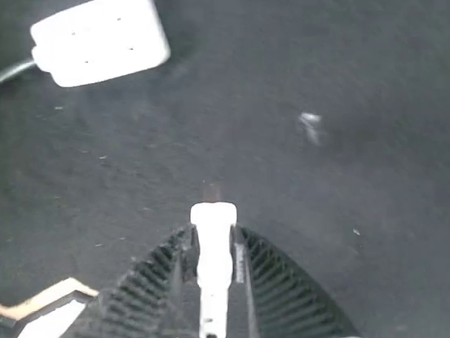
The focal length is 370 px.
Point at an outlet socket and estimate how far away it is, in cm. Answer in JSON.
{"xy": [100, 42], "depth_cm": 16.0}
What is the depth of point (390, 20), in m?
0.168
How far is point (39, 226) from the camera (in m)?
0.224
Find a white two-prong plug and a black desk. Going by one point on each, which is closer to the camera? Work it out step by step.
White two-prong plug: pixel (212, 220), depth ≈ 12.8 cm
Black desk: pixel (368, 144), depth ≈ 19.3 cm
Depths: 12.8 < 19.3
Answer: white two-prong plug
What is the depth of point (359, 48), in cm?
17.3
